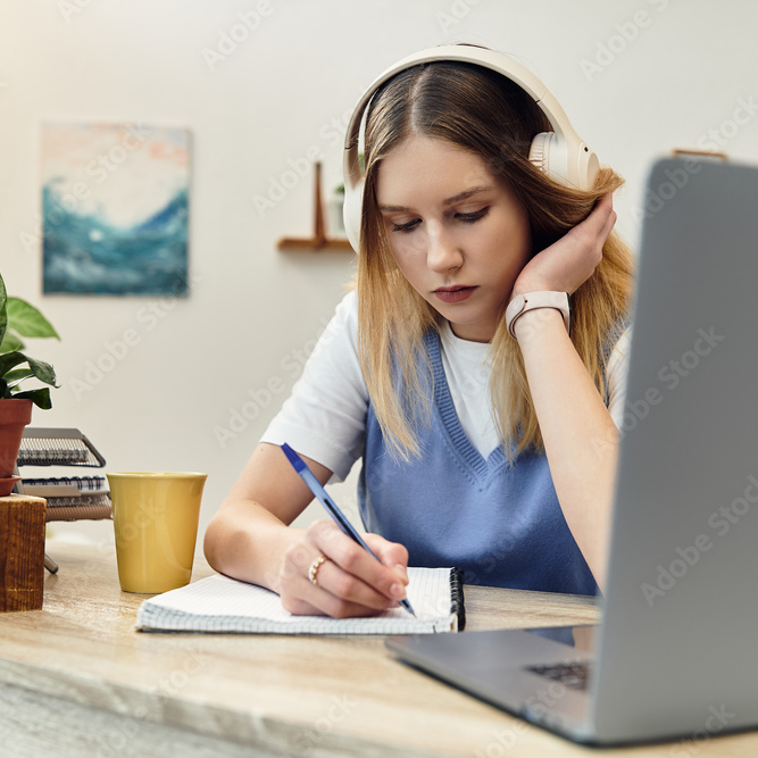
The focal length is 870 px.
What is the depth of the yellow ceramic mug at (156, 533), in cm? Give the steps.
Opposite edges: (156, 472), (156, 594)
Physical size ~ 11.6 cm
Apparent size = 594 - 472 = 122 px
Distance = focal length * physical size / apparent size = 870 * 11.6 / 122 = 82.7 cm
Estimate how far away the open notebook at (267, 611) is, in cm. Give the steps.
Opposite edges: (138, 609), (463, 599)
Physical size ~ 24.5 cm
Apparent size = sqrt((463 - 138)**2 + (609 - 599)**2) = 325 px
Distance = focal length * physical size / apparent size = 870 * 24.5 / 325 = 65.6 cm
